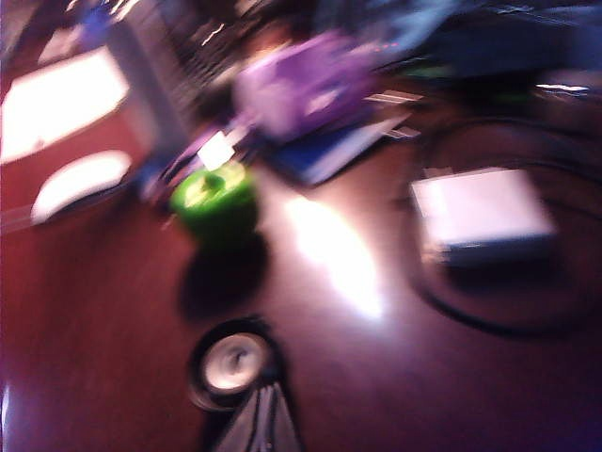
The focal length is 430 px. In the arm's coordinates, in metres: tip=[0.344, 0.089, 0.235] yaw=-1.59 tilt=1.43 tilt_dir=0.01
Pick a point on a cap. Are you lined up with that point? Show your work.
Cap: at (232, 366)
Spot straight below the gripper: below the image
Gap right in the image ≈ -0.068 m
Gap up in the image ≈ 0.101 m
Image right, in the arm's axes = (cos(yaw), sin(yaw)) = (cos(-1.59), sin(-1.59)) = (-0.019, -1.000)
Image up, in the arm's axes = (-sin(yaw), cos(yaw)) = (1.000, -0.019)
Move = gap right · image right + gap up · image up = -0.068 · (-0.019, -1.000) + 0.101 · (1.000, -0.019) = (0.102, 0.066) m
New position = tip + move = (0.344, 0.089) + (0.102, 0.066) = (0.446, 0.155) m
Length of the move = √(0.102² + 0.066²) = 0.121 m
Lined up (within 0.02 m)? 0.121 ≥ 0.02, so no
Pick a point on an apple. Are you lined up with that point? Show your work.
Apple: at (214, 199)
Spot straight below the gripper: below the image
Gap right in the image ≈ -0.096 m
Gap up in the image ≈ 0.237 m
Image right, in the arm's axes = (cos(yaw), sin(yaw)) = (cos(-1.59), sin(-1.59)) = (-0.019, -1.000)
Image up, in the arm's axes = (-sin(yaw), cos(yaw)) = (1.000, -0.019)
Move = gap right · image right + gap up · image up = -0.096 · (-0.019, -1.000) + 0.237 · (1.000, -0.019) = (0.239, 0.091) m
New position = tip + move = (0.344, 0.089) + (0.239, 0.091) = (0.583, 0.180) m
Length of the move = √(0.239² + 0.091²) = 0.256 m
Lined up (within 0.02 m)? 0.256 ≥ 0.02, so no
